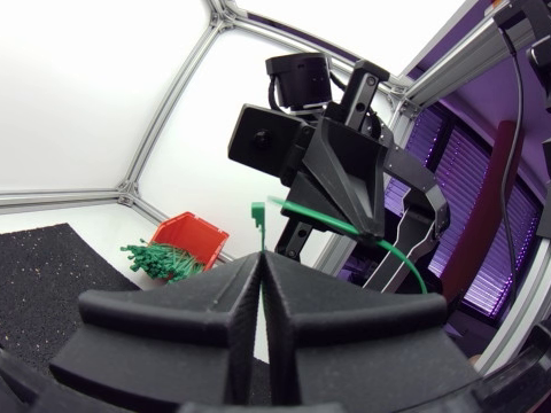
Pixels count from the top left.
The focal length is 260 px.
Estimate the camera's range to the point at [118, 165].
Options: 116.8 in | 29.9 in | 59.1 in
29.9 in
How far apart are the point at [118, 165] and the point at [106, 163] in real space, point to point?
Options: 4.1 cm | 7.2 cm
7.2 cm
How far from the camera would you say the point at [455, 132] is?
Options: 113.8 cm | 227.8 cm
227.8 cm
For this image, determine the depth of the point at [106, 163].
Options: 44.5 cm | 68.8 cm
68.8 cm
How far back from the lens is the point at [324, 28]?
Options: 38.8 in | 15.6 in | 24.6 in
24.6 in
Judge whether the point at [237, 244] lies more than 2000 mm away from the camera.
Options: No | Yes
No
